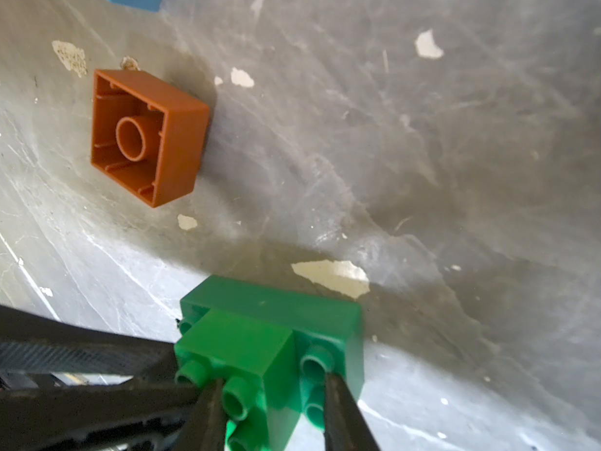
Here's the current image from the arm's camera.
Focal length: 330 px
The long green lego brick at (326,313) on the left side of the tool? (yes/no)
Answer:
no
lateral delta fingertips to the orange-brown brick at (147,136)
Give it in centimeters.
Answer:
3.7 centimeters to the left
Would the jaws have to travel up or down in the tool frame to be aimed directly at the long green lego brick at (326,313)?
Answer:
up
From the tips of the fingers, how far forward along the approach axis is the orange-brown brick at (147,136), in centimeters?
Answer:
3.4 centimeters
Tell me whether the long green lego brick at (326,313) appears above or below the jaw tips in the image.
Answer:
above
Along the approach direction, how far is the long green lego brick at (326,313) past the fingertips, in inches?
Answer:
0.4 inches
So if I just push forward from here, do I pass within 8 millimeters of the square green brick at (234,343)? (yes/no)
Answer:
no
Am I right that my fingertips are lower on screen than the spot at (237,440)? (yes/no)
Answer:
no
